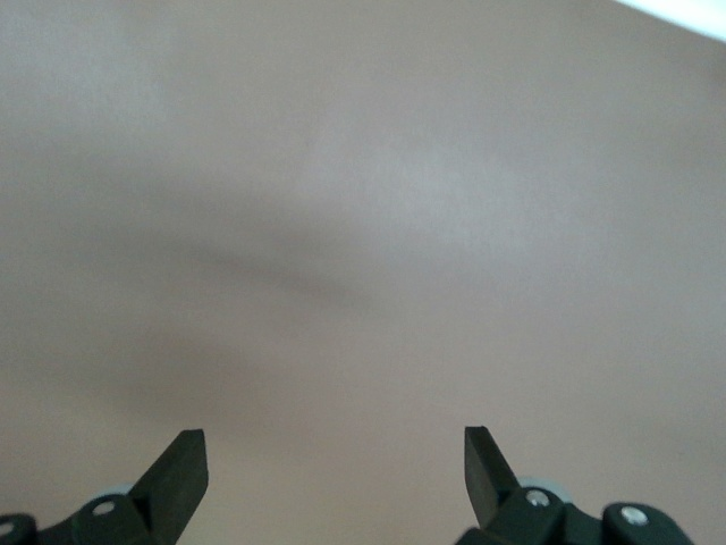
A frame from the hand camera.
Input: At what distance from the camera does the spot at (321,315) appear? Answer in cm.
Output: roughly 58.9 cm
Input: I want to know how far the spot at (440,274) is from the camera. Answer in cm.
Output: roughly 57.4 cm
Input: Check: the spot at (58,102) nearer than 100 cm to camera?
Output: yes
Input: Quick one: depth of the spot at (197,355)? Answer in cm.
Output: roughly 60.4 cm
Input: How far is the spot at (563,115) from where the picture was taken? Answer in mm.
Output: roughly 537 mm
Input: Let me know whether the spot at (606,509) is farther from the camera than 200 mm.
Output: no
